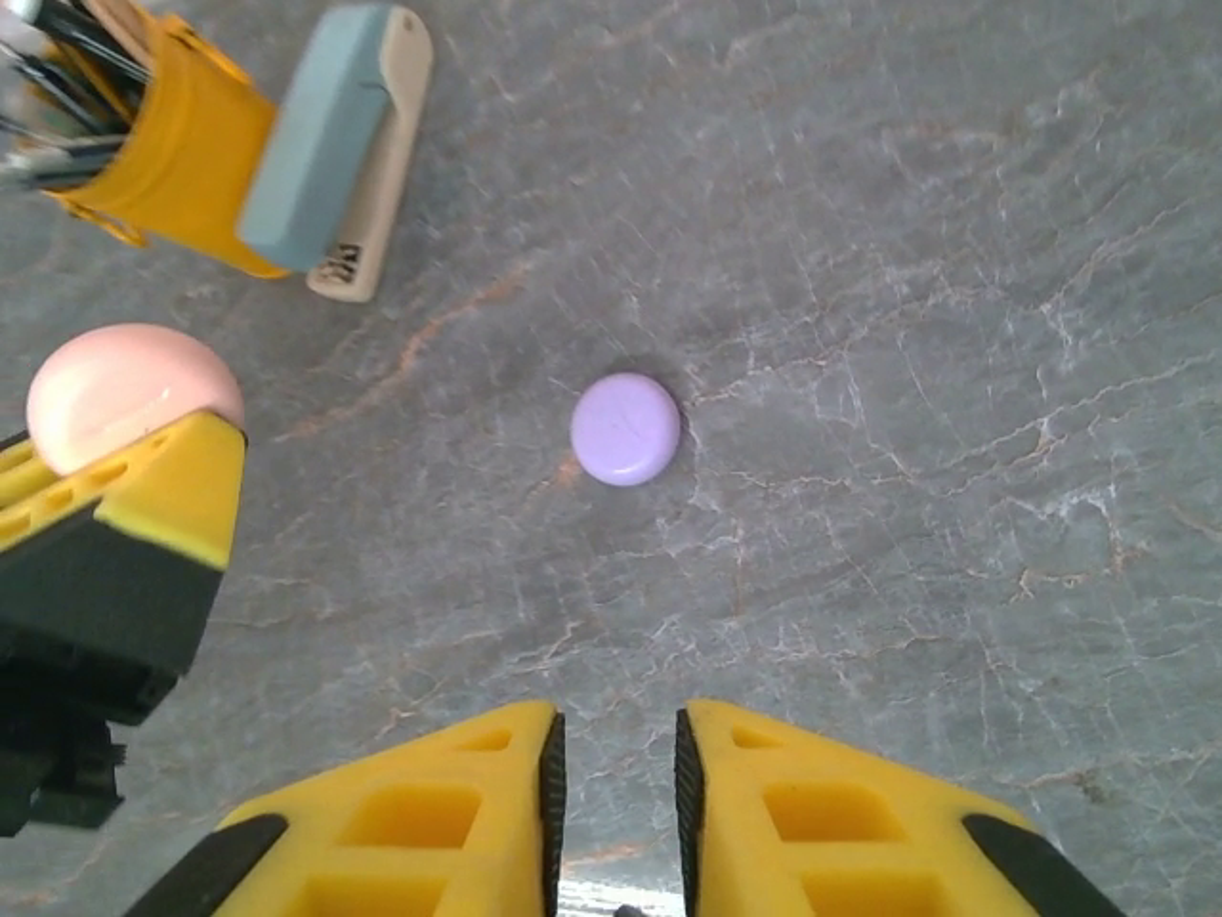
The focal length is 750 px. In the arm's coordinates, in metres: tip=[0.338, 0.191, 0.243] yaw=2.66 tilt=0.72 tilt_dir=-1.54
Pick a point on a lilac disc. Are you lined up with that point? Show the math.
Lilac disc: pixel (625, 428)
Going straight down, the gripper lands at: (844, 623)
Offset right in the image ≈ -0.084 m
Offset up in the image ≈ 0.080 m
Image right, in the arm's axes = (cos(yaw), sin(yaw)) = (cos(2.66), sin(2.66)) = (-0.886, 0.463)
Image up, in the arm's axes = (-sin(yaw), cos(yaw)) = (-0.463, -0.886)
Move = offset right * image right + offset up * image up = -0.084 * (-0.886, 0.463) + 0.080 * (-0.463, -0.886) = (0.037, -0.110) m
New position = tip + move = (0.338, 0.191) + (0.037, -0.110) = (0.375, 0.081) m
Distance to move = sqrt(0.037^2 + (-0.110)^2) = 0.116 m
Lined up (within 0.02 m)? 0.116 >= 0.02, so no
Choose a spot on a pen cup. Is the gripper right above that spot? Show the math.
Pen cup: pixel (176, 182)
Going straight down, the gripper lands at: (844, 623)
Offset right in the image ≈ -0.276 m
Offset up in the image ≈ 0.199 m
Image right, in the arm's axes = (cos(yaw), sin(yaw)) = (cos(2.66), sin(2.66)) = (-0.886, 0.463)
Image up, in the arm's axes = (-sin(yaw), cos(yaw)) = (-0.463, -0.886)
Move = offset right * image right + offset up * image up = -0.276 * (-0.886, 0.463) + 0.199 * (-0.463, -0.886) = (0.152, -0.304) m
New position = tip + move = (0.338, 0.191) + (0.152, -0.304) = (0.490, -0.113) m
Distance to move = sqrt(0.152^2 + (-0.304)^2) = 0.340 m
Lined up (within 0.02 m)? 0.340 >= 0.02, so no
